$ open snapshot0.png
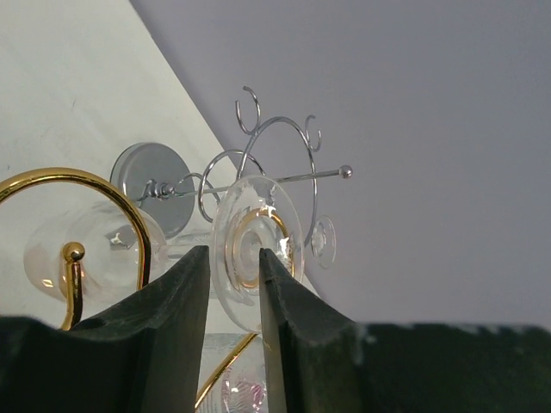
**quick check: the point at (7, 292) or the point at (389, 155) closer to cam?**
the point at (7, 292)

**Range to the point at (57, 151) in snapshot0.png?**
around 16.8 inches

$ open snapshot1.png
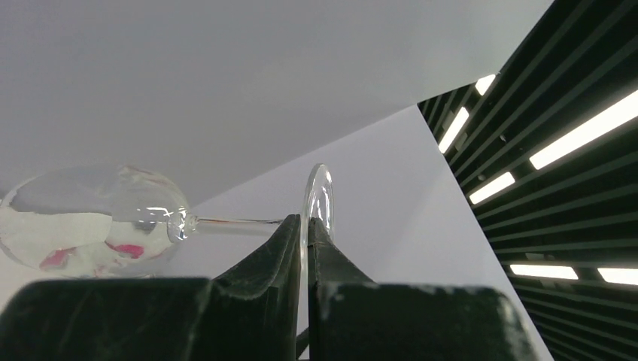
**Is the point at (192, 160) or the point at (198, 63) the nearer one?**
the point at (198, 63)

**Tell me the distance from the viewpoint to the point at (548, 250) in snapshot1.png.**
around 105.9 inches

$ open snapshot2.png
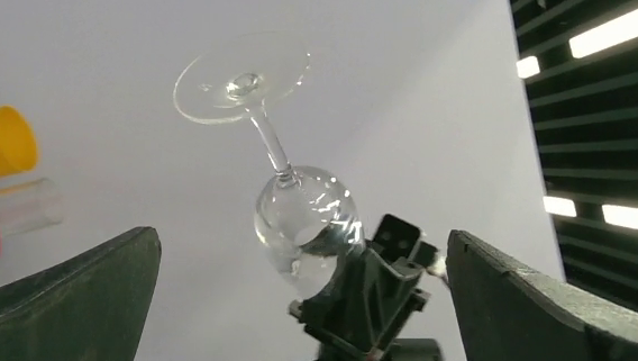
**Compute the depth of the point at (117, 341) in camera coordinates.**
around 4.7 inches

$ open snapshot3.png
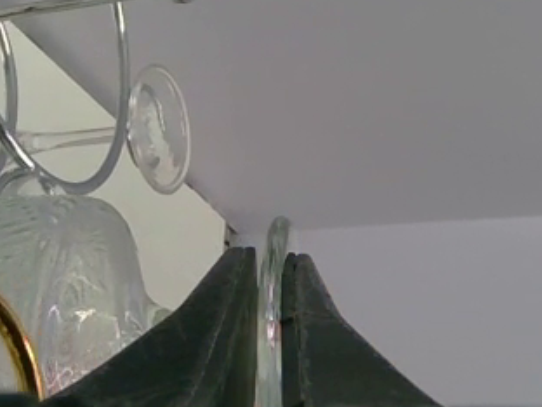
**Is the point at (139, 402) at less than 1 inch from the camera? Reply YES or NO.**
NO

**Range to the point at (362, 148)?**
around 34.5 inches

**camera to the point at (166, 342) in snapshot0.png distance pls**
around 2.9 inches

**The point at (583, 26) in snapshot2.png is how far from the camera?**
around 95.5 inches

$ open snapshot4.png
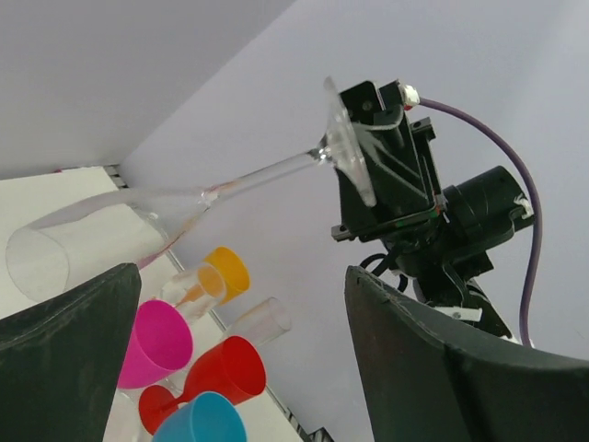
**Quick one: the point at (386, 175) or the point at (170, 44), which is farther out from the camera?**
the point at (170, 44)

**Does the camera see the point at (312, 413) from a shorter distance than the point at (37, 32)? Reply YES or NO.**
NO

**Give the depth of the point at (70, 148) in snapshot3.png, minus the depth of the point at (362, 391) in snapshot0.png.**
28.1 inches

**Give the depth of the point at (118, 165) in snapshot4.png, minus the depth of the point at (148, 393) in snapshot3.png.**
30.0 inches

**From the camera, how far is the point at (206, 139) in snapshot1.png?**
around 28.6 inches

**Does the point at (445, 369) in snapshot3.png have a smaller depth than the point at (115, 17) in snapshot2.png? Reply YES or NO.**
NO

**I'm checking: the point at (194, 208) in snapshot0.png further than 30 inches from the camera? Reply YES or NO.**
NO

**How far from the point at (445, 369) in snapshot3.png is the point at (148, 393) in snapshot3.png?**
around 38.9 inches

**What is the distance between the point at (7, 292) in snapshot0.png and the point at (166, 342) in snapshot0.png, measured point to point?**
around 15.6 inches

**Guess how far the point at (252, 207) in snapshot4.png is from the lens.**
around 32.1 inches

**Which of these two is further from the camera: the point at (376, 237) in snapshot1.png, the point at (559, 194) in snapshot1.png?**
the point at (559, 194) in snapshot1.png

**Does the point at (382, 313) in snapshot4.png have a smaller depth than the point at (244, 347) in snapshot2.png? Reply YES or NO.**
YES

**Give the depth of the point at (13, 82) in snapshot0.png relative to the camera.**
around 15.2 inches

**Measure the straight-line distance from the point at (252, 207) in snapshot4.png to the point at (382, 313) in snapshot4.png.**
around 28.3 inches

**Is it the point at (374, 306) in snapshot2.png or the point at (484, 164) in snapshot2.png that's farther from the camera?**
the point at (484, 164) in snapshot2.png

